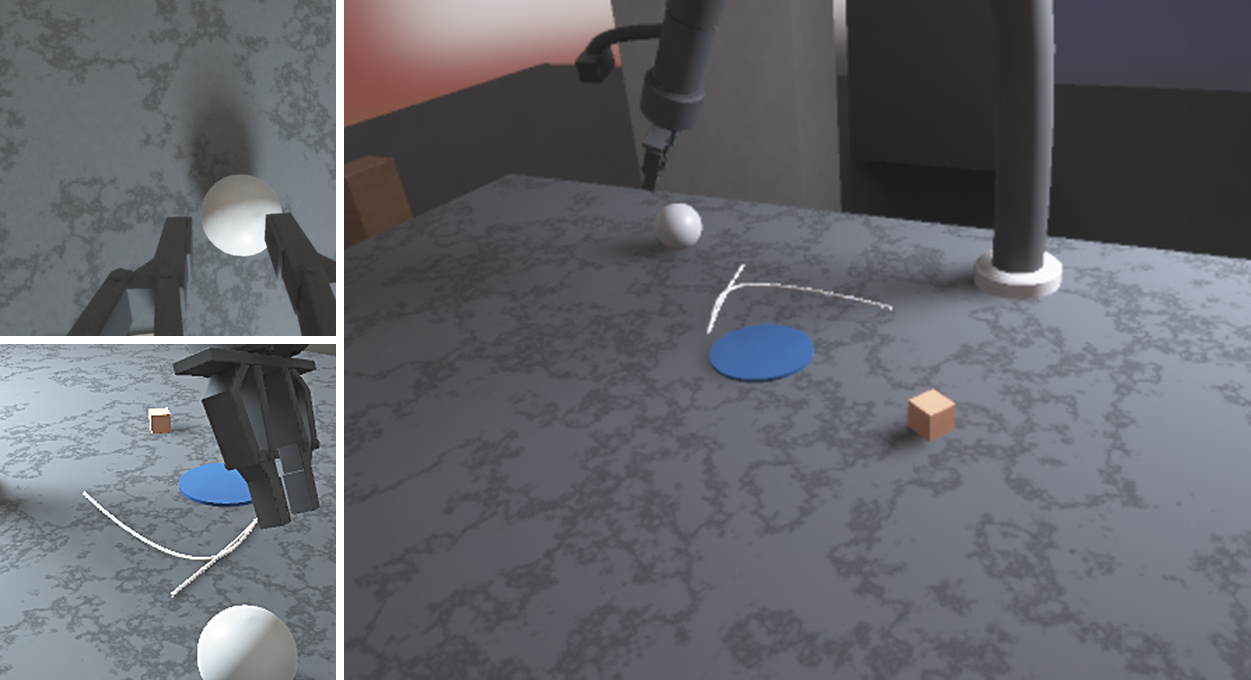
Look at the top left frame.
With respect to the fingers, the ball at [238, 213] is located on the right.
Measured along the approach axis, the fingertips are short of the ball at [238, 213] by 1.9 in.
